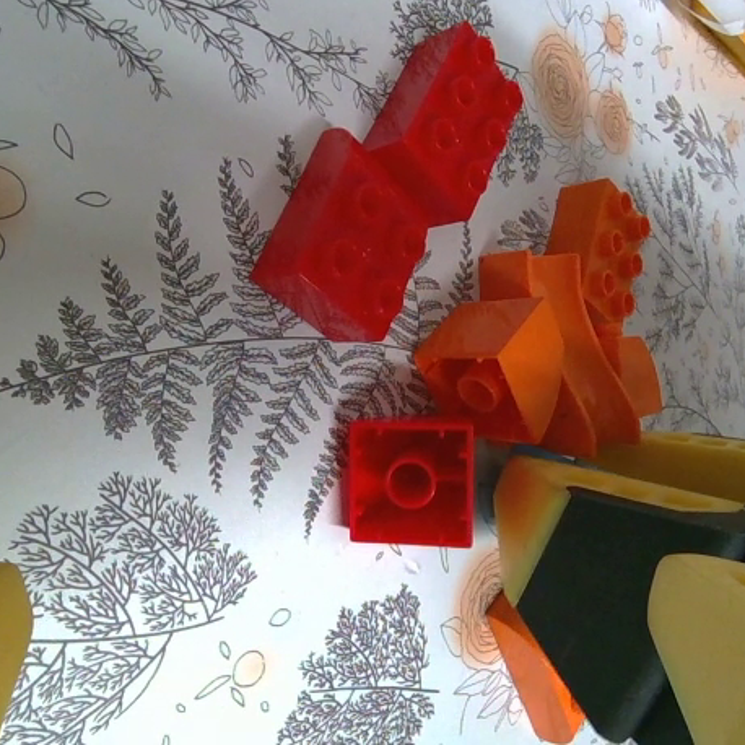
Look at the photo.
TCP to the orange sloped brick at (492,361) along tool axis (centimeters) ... 9.0
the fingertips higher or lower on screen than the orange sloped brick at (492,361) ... lower
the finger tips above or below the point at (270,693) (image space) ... above
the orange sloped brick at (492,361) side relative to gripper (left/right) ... right
